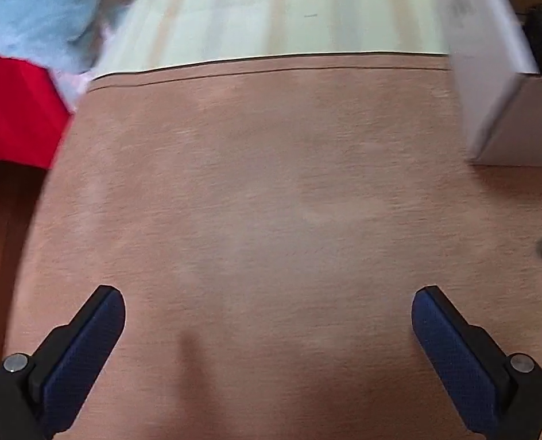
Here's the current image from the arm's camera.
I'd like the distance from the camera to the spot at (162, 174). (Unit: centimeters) The camera is 18.0 centimeters from the spot at (162, 174).
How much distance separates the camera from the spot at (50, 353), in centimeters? Somewhere near 7.3 centimeters.
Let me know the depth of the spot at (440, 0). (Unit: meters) 0.160 meters from the camera.
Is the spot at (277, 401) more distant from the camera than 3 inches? Yes
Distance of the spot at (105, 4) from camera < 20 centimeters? No
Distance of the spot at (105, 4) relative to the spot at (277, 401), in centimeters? 35.7 centimeters
